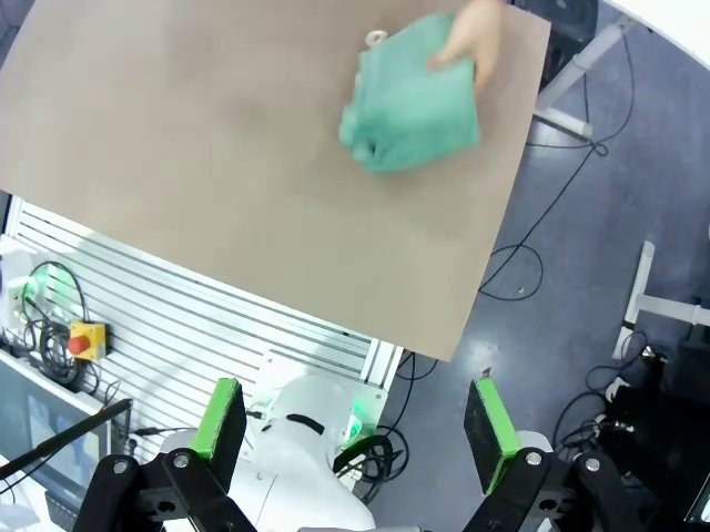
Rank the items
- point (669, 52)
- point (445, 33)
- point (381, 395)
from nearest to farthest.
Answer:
point (445, 33) → point (381, 395) → point (669, 52)

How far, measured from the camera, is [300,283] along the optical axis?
0.589 metres

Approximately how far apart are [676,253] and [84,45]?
2.139 metres

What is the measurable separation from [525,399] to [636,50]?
166.2cm

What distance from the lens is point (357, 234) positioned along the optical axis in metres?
0.579

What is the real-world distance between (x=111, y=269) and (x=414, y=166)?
0.659 meters

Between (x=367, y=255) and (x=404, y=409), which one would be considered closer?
(x=367, y=255)

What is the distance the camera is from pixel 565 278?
1422 millimetres

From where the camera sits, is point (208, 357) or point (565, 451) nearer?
point (208, 357)

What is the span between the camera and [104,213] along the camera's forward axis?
23.90 inches

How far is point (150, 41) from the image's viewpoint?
587 millimetres

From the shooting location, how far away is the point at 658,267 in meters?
1.376

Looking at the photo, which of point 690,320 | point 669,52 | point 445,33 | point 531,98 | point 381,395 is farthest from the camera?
point 669,52

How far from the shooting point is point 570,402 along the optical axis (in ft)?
4.720

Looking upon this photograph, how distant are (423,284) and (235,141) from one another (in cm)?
36.0

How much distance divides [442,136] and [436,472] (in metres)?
1.446

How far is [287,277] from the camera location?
1.935ft

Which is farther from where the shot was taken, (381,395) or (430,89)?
(381,395)

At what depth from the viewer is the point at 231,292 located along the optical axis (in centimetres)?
73.9

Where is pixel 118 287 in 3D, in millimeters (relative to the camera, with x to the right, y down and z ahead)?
(-512, 27, 760)

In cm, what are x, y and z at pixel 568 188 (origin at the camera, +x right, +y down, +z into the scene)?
(82.8, -33.7, 140.3)

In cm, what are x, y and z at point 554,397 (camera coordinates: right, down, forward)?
(79.8, 49.4, 144.5)

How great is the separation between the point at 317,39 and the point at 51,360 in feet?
3.012
